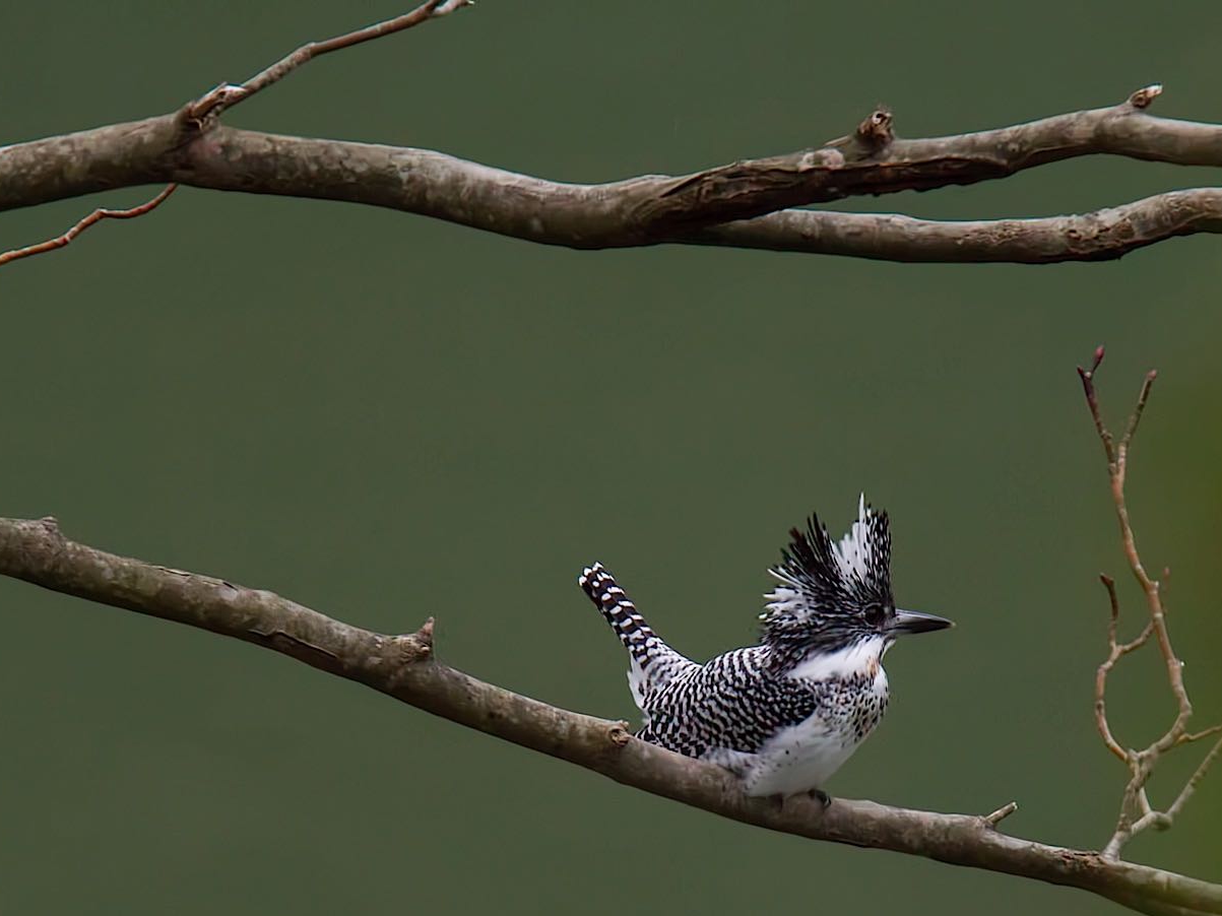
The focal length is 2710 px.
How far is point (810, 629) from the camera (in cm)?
253.1
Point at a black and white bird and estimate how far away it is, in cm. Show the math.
Location: (784, 670)
Edges: (639, 738), (893, 601)
Size in pixels = sqrt((893 - 639)**2 + (738 - 601)**2) = 289 px
Actual size ~ 26.6 cm
Distance from the camera = focal length * actual size / size in pixels = 2710 * 26.6 / 289 = 249.4 cm
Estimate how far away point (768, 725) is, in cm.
245.5
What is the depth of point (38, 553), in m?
2.071
